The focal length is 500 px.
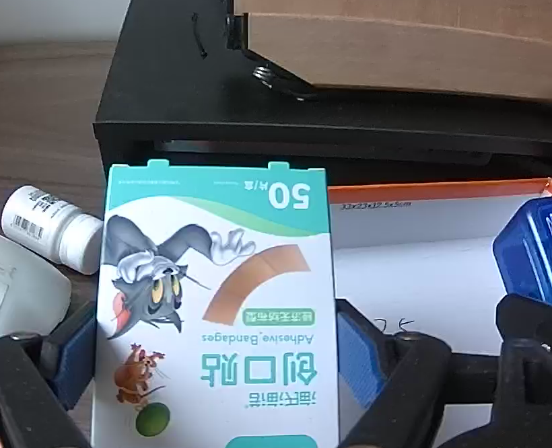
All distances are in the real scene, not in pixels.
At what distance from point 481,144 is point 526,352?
183mm

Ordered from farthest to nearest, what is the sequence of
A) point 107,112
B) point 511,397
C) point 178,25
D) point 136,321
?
point 178,25, point 107,112, point 136,321, point 511,397

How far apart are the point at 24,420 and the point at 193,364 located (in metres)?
0.065

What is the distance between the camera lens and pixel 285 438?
0.413 ft

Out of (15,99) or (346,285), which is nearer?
(346,285)

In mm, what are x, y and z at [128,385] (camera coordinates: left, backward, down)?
(38, -125, 44)

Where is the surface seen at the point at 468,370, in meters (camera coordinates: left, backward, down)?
(-0.041, -0.097, 0.031)

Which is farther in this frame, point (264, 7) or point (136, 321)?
point (264, 7)

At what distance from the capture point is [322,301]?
14.0 cm

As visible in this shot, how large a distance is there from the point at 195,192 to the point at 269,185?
2.2 centimetres

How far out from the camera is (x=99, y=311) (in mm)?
131

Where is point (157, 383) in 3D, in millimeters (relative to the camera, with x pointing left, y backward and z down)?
(31, -126, 43)

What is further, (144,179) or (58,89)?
(58,89)

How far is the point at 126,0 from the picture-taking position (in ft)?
1.262

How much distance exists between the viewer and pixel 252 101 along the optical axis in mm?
242

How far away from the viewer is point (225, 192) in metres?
0.148

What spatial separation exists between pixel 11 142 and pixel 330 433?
29.5 centimetres

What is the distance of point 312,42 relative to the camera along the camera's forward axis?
23.1 centimetres

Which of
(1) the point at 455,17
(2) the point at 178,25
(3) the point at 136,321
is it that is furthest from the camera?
(2) the point at 178,25

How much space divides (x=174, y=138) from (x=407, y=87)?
121mm

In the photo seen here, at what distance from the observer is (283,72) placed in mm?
236

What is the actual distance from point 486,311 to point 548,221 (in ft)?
0.375

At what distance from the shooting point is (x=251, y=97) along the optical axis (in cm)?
24.4
